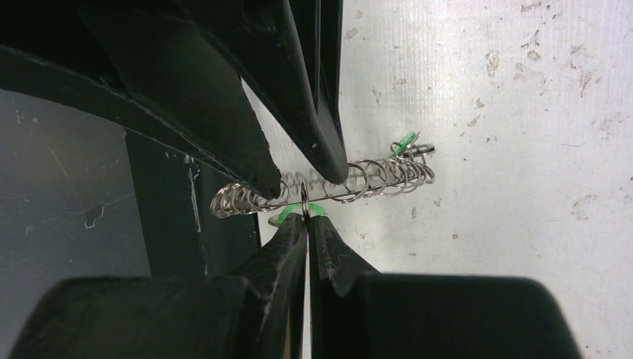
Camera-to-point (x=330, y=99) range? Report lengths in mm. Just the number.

127

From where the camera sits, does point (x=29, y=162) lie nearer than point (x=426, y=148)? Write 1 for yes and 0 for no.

0

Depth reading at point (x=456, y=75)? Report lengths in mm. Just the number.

280

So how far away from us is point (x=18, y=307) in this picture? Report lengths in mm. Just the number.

418

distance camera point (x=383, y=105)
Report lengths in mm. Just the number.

295

